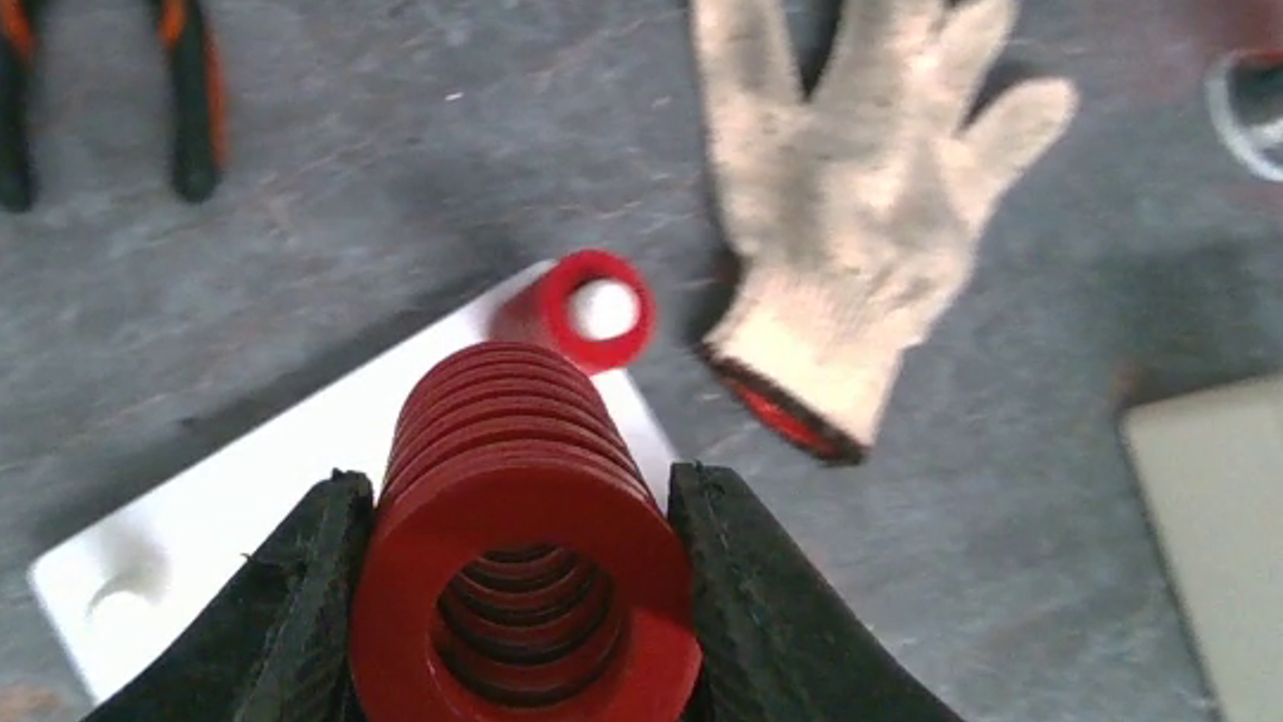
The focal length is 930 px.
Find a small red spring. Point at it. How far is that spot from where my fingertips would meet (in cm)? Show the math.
Where the fingertips would meet: pixel (543, 563), depth ≈ 9.5 cm
Small red spring: pixel (526, 656), depth ≈ 9.1 cm
Forward = object depth - fingertip depth = 9.1 - 9.5 = -0.4 cm
Right of the fingertips ≈ -0.2 cm
Down from the fingertips ≈ 0.8 cm
Distance = √(forward² + right² + down²) = √((-0.4)² + (-0.2)² + 0.8²) = 0.9 cm
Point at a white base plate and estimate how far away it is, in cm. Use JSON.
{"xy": [172, 547], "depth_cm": 23.1}
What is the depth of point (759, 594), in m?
0.070
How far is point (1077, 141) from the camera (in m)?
0.386
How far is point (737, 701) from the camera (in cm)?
7.2
